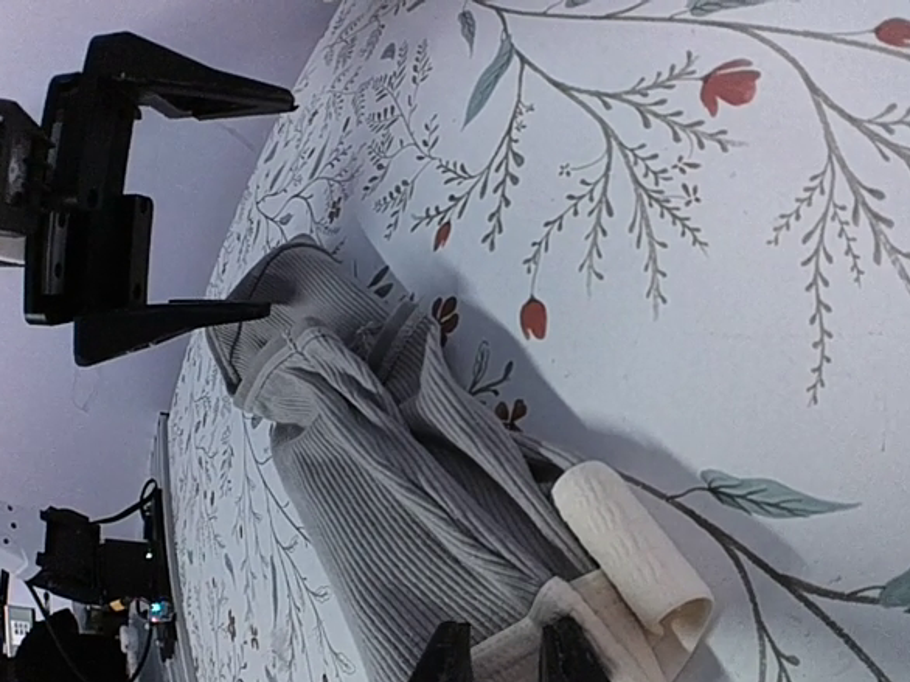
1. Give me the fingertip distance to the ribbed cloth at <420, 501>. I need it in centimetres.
3.9 cm
